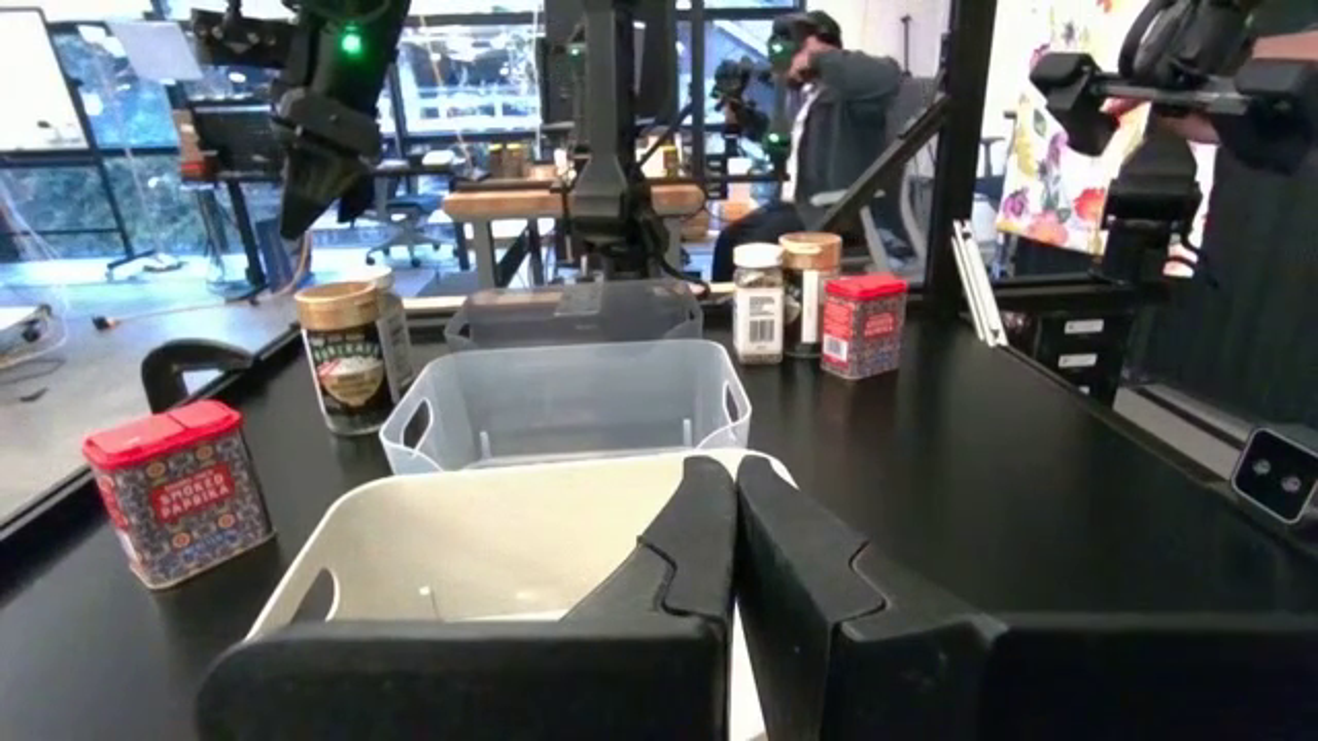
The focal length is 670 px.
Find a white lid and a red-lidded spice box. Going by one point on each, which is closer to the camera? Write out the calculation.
White lid: at (756, 256), depth ≈ 60.3 cm
Red-lidded spice box: at (171, 462), depth ≈ 35.5 cm
Comparison: 35.5 < 60.3
Closer to the camera: red-lidded spice box
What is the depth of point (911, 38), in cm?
322.6
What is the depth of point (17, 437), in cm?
210.8
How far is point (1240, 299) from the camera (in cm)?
216.2
